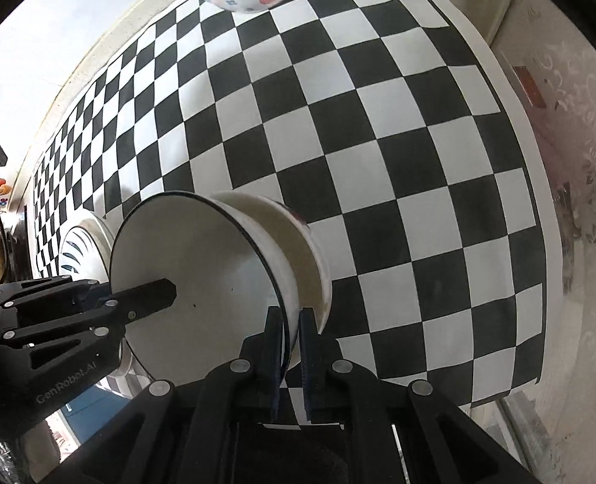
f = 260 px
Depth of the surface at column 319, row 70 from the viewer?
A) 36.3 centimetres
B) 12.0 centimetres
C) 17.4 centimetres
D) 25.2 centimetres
C)
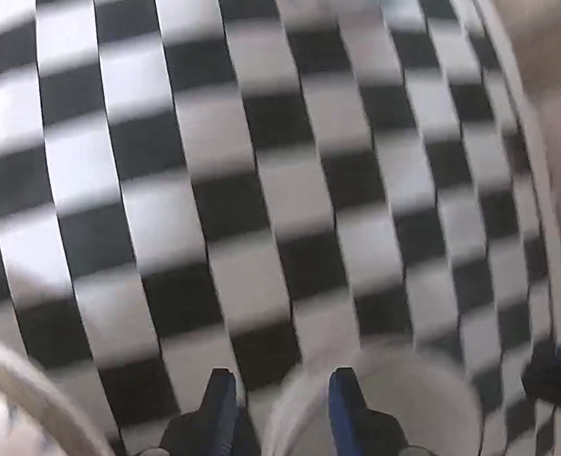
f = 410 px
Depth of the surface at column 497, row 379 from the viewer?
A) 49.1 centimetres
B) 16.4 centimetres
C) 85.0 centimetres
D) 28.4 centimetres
D)
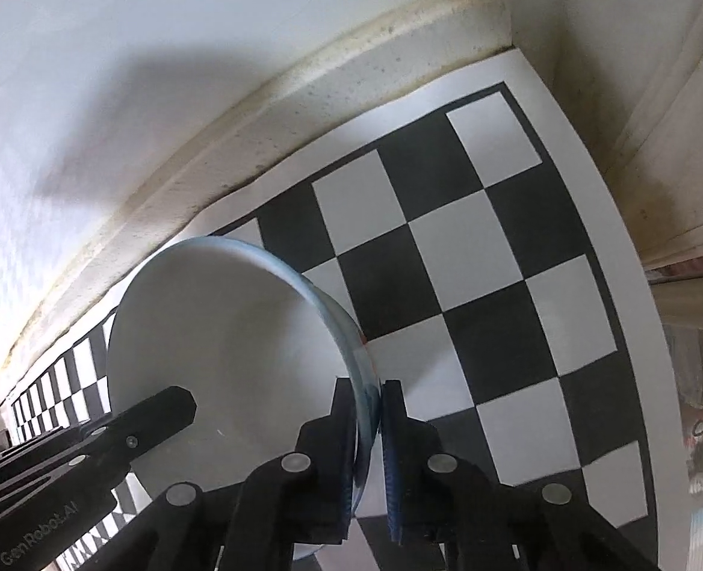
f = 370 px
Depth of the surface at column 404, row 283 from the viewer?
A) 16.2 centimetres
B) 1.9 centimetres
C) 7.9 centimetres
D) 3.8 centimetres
A)
